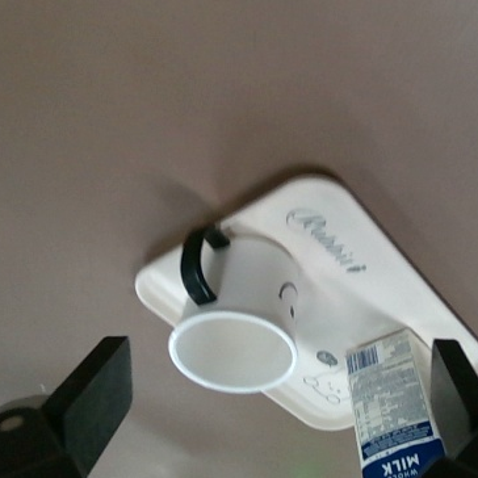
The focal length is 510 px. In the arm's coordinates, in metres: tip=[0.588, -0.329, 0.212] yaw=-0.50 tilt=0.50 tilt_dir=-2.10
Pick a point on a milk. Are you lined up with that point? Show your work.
Milk: pixel (394, 411)
Where the gripper would land: (300, 88)
Gap right in the image ≈ 0.073 m
Gap up in the image ≈ -0.259 m
Image right, in the arm's axes = (cos(yaw), sin(yaw)) = (cos(-0.50), sin(-0.50)) = (0.878, -0.479)
Image up, in the arm's axes = (-sin(yaw), cos(yaw)) = (0.479, 0.878)
Move = gap right * image right + gap up * image up = 0.073 * (0.878, -0.479) + (-0.259) * (0.479, 0.878) = (-0.060, -0.262) m
Goal = tip + move = (0.588, -0.329) + (-0.060, -0.262) = (0.528, -0.591) m
Distance to move = sqrt((-0.060)^2 + (-0.262)^2) = 0.269 m
Lined up (within 0.02 m)? 0.269 >= 0.02, so no
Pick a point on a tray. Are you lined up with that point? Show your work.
Tray: pixel (381, 267)
Where the gripper would land: (300, 88)
Gap right in the image ≈ 0.064 m
Gap up in the image ≈ -0.167 m
Image right, in the arm's axes = (cos(yaw), sin(yaw)) = (cos(-0.50), sin(-0.50)) = (0.878, -0.479)
Image up, in the arm's axes = (-sin(yaw), cos(yaw)) = (0.479, 0.878)
Move = gap right * image right + gap up * image up = 0.064 * (0.878, -0.479) + (-0.167) * (0.479, 0.878) = (-0.024, -0.177) m
Goal = tip + move = (0.588, -0.329) + (-0.024, -0.177) = (0.564, -0.506) m
Distance to move = sqrt((-0.024)^2 + (-0.177)^2) = 0.179 m
Lined up (within 0.02 m)? 0.179 >= 0.02, so no
